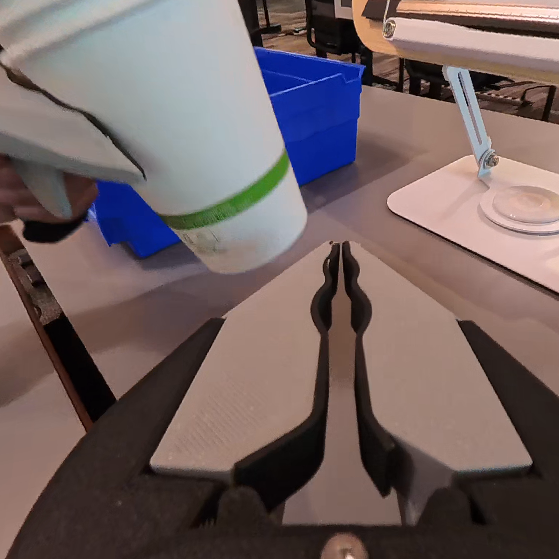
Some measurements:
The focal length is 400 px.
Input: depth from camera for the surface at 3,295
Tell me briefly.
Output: I'd estimate 37.3 cm.
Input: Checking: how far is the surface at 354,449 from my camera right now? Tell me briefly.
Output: Close to 20.5 cm.
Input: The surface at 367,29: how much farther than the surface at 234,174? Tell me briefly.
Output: About 15.8 cm.
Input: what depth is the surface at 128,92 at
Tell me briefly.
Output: Estimated at 14.3 cm.
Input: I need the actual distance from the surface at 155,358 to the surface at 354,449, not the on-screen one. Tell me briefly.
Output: 14.7 cm
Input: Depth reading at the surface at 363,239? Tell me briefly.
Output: Around 34.9 cm.
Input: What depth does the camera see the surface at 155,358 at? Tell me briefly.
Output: Estimated at 28.4 cm.
